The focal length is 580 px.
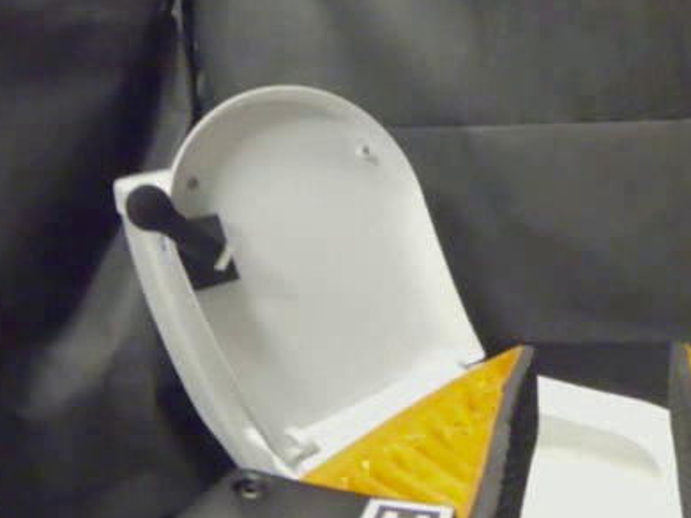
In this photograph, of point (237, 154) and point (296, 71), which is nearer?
point (237, 154)

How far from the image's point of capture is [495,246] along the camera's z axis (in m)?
0.839

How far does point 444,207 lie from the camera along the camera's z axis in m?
0.863

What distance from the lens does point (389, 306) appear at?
730 millimetres

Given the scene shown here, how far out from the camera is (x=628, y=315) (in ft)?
2.511

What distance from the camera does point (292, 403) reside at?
65.8 cm

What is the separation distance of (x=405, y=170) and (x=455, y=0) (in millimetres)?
301

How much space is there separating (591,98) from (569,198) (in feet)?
0.536

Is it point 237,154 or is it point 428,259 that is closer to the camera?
point 237,154

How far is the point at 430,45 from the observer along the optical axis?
0.794 m

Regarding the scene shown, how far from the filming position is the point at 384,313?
2.382 feet

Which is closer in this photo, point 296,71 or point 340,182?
point 340,182

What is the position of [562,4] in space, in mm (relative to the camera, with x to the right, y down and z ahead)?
(267, -383, 649)

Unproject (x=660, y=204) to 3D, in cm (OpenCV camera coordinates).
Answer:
(40.9, -7.5, 67.4)

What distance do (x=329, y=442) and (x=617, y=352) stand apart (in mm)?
461

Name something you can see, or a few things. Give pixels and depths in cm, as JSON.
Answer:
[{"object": "white oval plastic toilet lid", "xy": [318, 269], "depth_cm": 66.4}, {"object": "short black handle-like knob", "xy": [174, 225], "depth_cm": 54.9}]

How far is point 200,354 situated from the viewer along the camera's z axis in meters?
0.601

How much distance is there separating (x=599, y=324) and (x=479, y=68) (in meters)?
0.466
